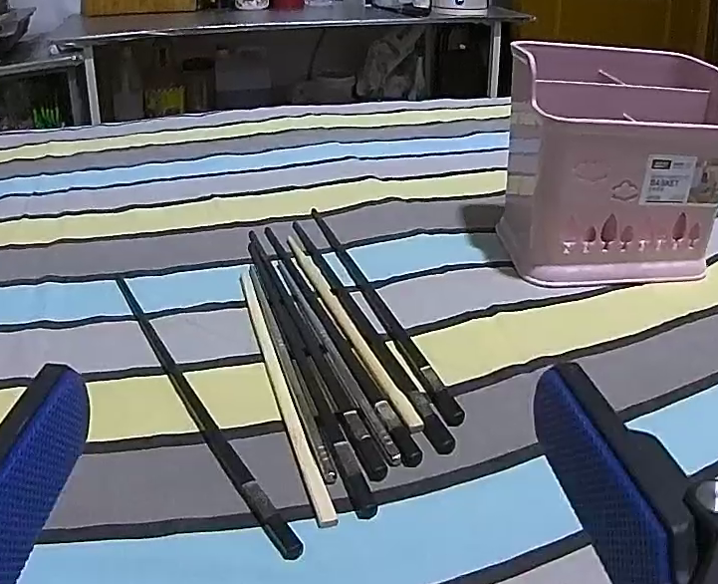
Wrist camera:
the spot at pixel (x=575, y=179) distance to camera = 347mm
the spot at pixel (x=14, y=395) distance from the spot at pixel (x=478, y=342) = 248mm
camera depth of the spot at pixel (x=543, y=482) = 247mm
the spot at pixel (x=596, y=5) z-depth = 1578mm
